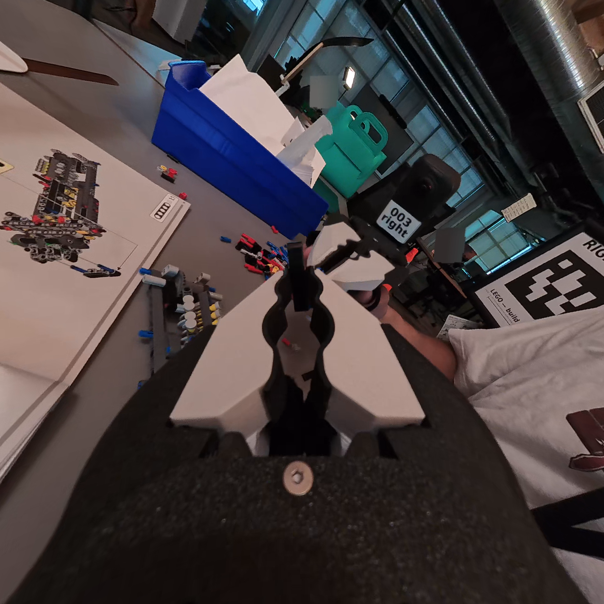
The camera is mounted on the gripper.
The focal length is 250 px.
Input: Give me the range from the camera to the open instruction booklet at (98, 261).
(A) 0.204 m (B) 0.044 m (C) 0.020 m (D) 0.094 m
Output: A
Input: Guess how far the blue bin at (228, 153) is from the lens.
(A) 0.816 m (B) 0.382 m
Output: B
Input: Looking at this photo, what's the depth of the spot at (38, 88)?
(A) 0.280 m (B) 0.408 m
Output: A
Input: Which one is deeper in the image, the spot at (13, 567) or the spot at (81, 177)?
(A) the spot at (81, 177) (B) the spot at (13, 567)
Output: A
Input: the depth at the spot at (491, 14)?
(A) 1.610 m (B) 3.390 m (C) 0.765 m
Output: B
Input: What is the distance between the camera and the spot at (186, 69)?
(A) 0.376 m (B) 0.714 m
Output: A
